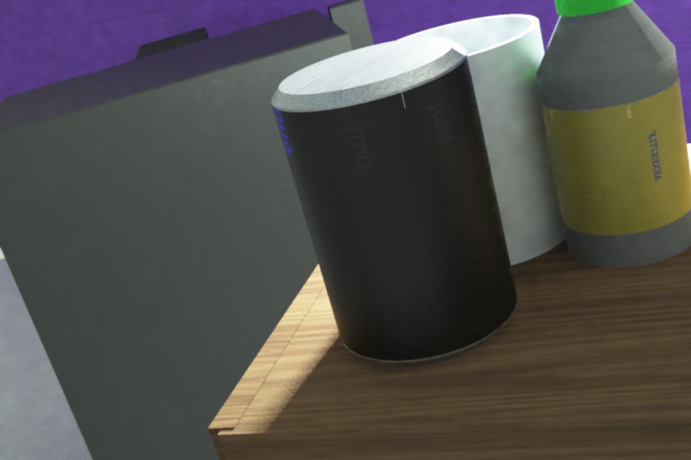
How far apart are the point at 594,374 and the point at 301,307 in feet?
0.492

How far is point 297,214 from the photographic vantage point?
1885mm

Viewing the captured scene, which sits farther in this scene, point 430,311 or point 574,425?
point 430,311

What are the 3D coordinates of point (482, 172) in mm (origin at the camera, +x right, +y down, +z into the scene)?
(50, -21, 329)

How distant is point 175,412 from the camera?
6.532 feet

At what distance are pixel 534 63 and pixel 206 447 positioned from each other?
1789mm

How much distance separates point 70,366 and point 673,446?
5.863 feet

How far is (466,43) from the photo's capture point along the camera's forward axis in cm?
43.7

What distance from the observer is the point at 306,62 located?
1784mm

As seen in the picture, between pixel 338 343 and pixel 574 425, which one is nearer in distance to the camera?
pixel 574 425

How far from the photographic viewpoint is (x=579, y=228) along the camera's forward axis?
1.238 feet

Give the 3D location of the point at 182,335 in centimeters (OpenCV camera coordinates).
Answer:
(-35.0, 22.6, 193.3)

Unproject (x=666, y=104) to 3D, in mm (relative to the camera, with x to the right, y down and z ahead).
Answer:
(124, -49, 349)

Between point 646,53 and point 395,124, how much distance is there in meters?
0.109

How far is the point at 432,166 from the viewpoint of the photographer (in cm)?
31.1

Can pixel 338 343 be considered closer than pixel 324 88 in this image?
No

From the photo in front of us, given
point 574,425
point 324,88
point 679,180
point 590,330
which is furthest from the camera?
point 679,180

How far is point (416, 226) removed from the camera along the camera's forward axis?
12.45 inches

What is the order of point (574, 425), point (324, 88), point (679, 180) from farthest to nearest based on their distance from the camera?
point (679, 180)
point (324, 88)
point (574, 425)

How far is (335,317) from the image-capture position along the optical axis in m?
0.358

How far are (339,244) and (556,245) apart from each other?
125 millimetres

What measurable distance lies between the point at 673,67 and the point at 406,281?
0.446 feet

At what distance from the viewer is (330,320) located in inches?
15.54
